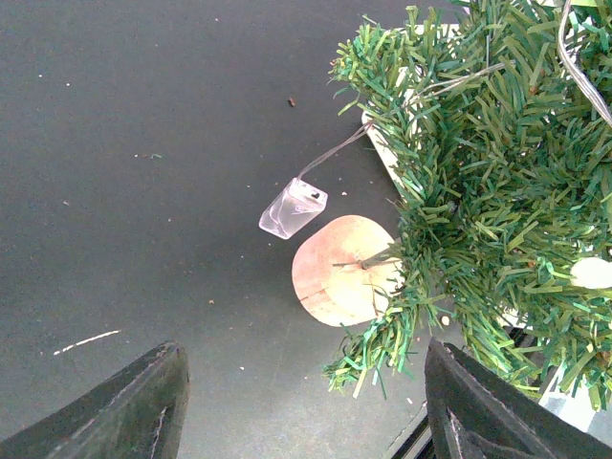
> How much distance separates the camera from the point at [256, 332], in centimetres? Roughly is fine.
Around 32 centimetres.
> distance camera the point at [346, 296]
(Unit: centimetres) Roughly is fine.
Approximately 31 centimetres.
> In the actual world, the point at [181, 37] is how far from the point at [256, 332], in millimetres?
~313 millimetres
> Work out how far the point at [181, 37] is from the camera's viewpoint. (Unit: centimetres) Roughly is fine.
Estimated at 39 centimetres.
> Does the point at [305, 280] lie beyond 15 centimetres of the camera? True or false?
True.
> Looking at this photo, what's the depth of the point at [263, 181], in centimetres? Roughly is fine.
That's 37 centimetres.
